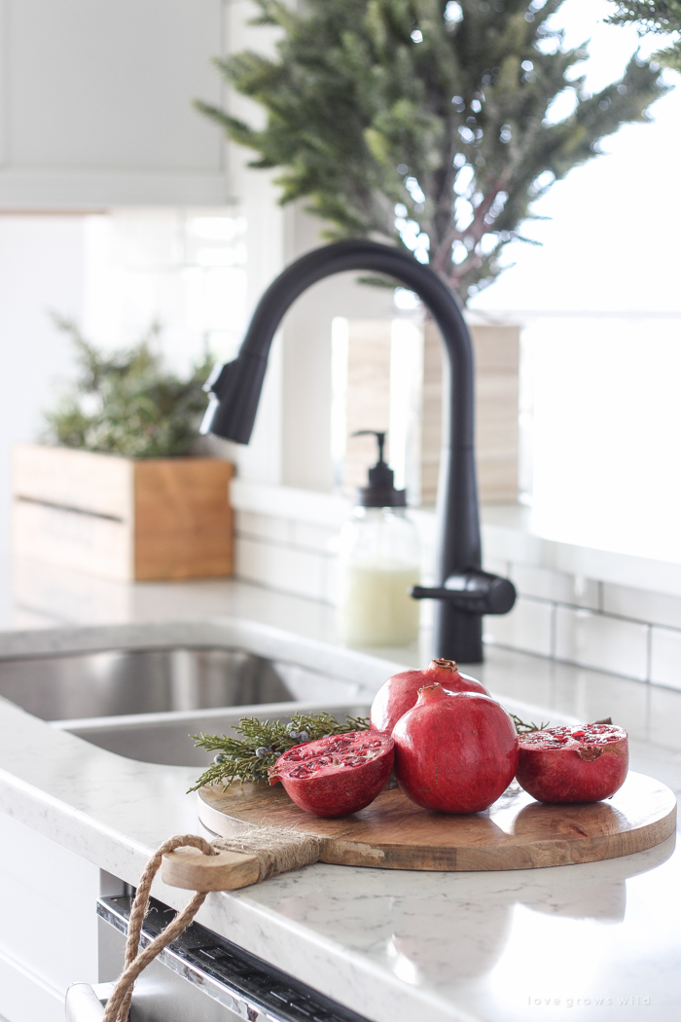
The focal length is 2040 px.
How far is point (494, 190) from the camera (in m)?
2.18
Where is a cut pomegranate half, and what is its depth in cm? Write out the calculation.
Position in the image: (336, 772)
Edges: (269, 783), (393, 757)
Apparent size = √((393 - 269)² + (783 - 757)²) = 127 px
Physical size ≈ 8.6 cm
Depth = focal length × physical size / apparent size = 2040 × 8.6 / 127 = 138.1 cm
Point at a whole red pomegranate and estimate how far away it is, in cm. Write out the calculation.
Position in the image: (454, 750)
Edges: (420, 689), (486, 808)
Apparent size = √((486 - 420)² + (808 - 689)²) = 136 px
Physical size ≈ 9.2 cm
Depth = focal length × physical size / apparent size = 2040 × 9.2 / 136 = 138.0 cm
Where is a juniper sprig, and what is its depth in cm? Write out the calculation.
Position in the image: (265, 745)
Edges: (189, 790), (367, 718)
Apparent size = √((367 - 189)² + (790 - 718)²) = 192 px
Physical size ≈ 13.8 cm
Depth = focal length × physical size / apparent size = 2040 × 13.8 / 192 = 146.6 cm
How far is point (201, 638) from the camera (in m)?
2.28
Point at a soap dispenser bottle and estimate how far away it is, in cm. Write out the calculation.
Position in the image: (378, 563)
Edges: (378, 433), (378, 644)
Apparent size = 644 - 433 = 211 px
Physical size ≈ 21.6 cm
Depth = focal length × physical size / apparent size = 2040 × 21.6 / 211 = 208.8 cm
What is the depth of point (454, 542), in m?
1.99
